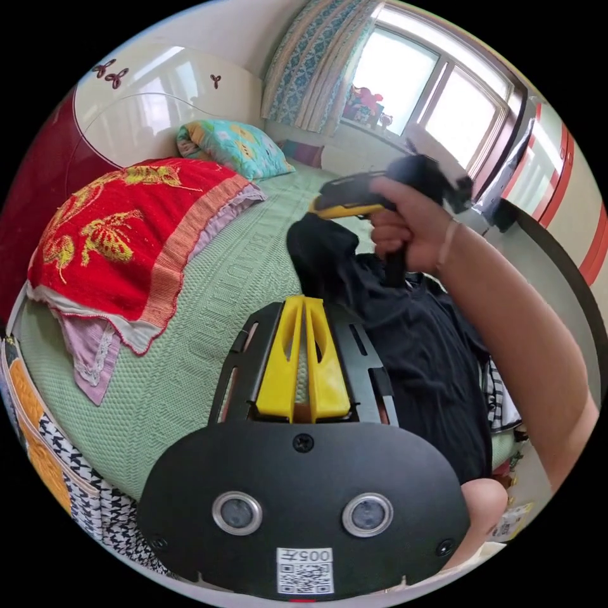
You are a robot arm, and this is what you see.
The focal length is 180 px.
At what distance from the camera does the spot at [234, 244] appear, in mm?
371 millimeters

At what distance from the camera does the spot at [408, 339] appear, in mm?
345 millimeters

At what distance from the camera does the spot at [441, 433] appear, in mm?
242 millimeters

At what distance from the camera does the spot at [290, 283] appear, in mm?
347 millimeters

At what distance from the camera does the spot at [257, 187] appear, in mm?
505 millimeters

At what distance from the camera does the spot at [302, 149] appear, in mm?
1100 millimeters

